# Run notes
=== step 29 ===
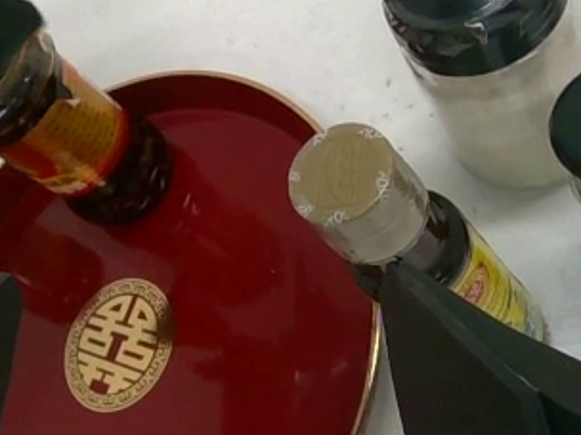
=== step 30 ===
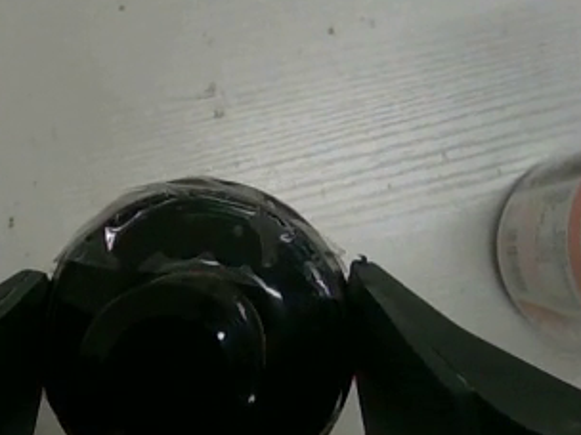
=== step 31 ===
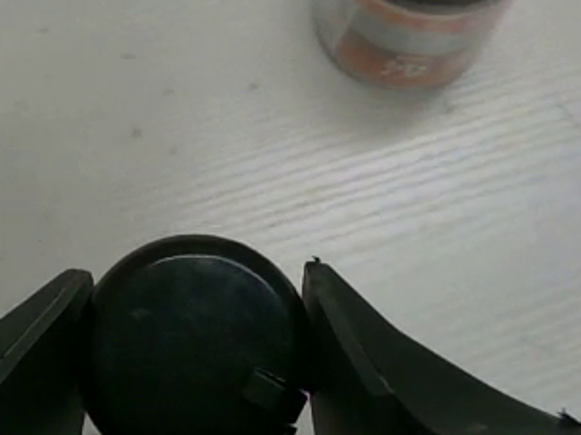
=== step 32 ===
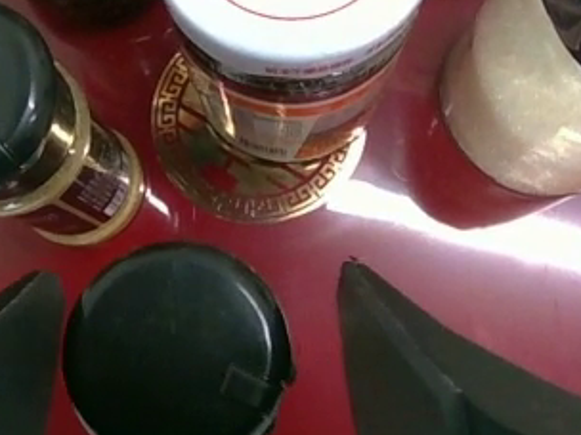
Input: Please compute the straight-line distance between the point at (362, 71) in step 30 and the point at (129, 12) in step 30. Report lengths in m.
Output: Roughly 0.080 m.
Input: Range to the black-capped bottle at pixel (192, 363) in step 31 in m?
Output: Somewhere near 0.126 m.
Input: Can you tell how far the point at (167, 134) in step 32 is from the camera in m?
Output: Roughly 0.246 m.
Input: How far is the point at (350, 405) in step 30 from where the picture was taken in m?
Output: Looks like 0.242 m.
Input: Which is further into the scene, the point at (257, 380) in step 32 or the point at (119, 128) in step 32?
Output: the point at (119, 128) in step 32
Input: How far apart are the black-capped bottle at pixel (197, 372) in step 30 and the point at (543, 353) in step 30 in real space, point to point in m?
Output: It's about 0.164 m.
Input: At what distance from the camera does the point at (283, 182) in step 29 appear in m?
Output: The point at (283, 182) in step 29 sits about 0.380 m away.
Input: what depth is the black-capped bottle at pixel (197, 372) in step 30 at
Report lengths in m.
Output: Around 0.116 m.
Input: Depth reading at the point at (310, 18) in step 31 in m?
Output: The camera is 0.277 m from the point at (310, 18) in step 31.
